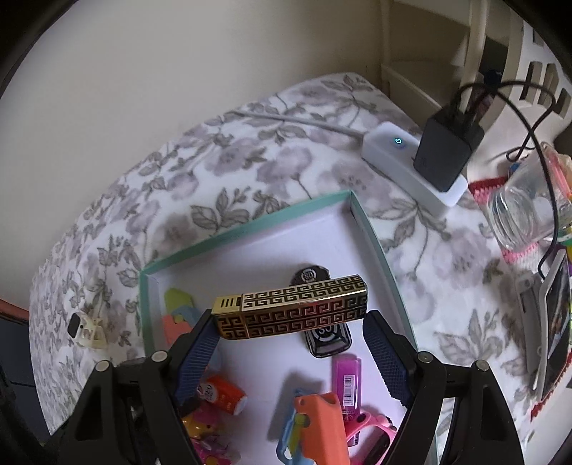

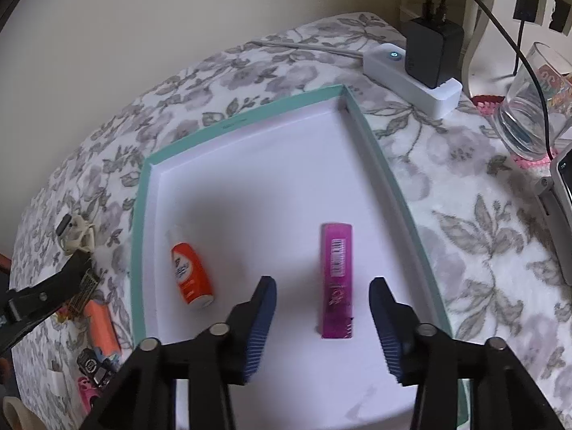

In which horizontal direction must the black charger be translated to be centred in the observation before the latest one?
left
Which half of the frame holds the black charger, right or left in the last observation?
right
